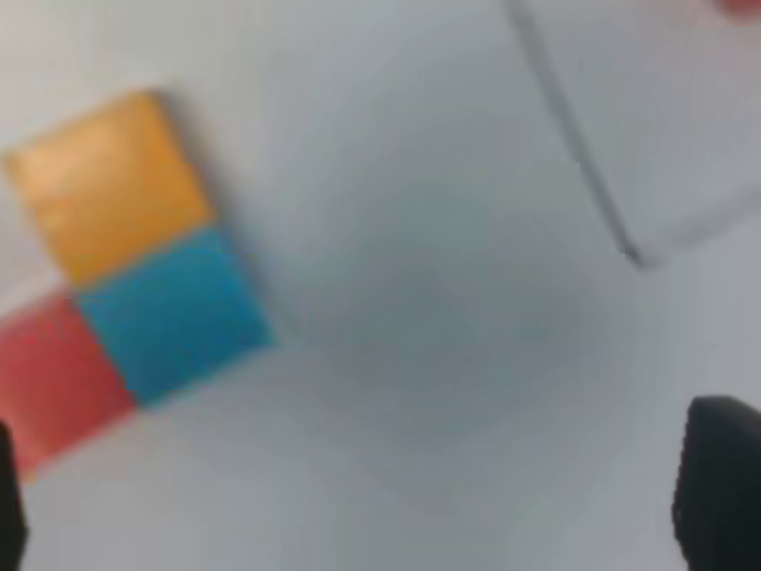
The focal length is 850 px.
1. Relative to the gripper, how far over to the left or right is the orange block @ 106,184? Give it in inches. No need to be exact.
Left: 2 in.
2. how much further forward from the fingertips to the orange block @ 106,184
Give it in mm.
About 109 mm.
